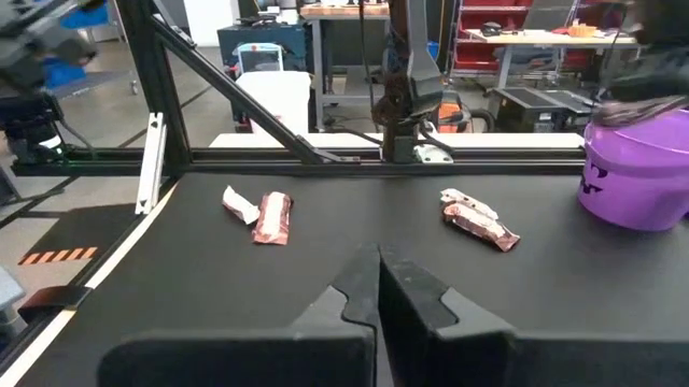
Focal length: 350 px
Prompt: The spot at pixel (x=55, y=199) and the spot at pixel (x=139, y=170): which is further from the camera?
Options: the spot at pixel (x=139, y=170) | the spot at pixel (x=55, y=199)
Response: the spot at pixel (x=55, y=199)

Prompt: Which is farther out, the spot at pixel (x=530, y=284) or the spot at pixel (x=552, y=108)?
Options: the spot at pixel (x=552, y=108) | the spot at pixel (x=530, y=284)
Response: the spot at pixel (x=552, y=108)

Prompt: Tell me how far into the scene the spot at pixel (x=345, y=51) sits, measured from the camera.
Options: 19.3 feet | 10.3 feet
Response: 10.3 feet

Prompt: Guess how far the spot at pixel (x=153, y=299) is from the lens.
Options: 1.1 feet | 0.4 feet | 0.7 feet | 1.8 feet
Response: 1.1 feet

Prompt: How far is the spot at pixel (x=55, y=199) from the spot at pixel (x=345, y=51)?
Options: 8.0 feet | 4.4 feet
Response: 8.0 feet

Prompt: So how far away from us is the spot at pixel (x=114, y=122) in this picture?
Options: 10.1 feet | 3.2 feet | 1.8 feet | 5.7 feet
Response: 10.1 feet

Prompt: Now find how far the spot at pixel (x=552, y=108) is from the spot at pixel (x=114, y=122).
Options: 5.5 feet | 7.9 feet | 16.2 feet | 11.3 feet
Response: 11.3 feet

Prompt: How far is it from the spot at pixel (x=139, y=170) over to the spot at pixel (x=530, y=284)?
Options: 1.1 feet | 1.9 feet | 3.4 feet | 0.6 feet
Response: 1.9 feet

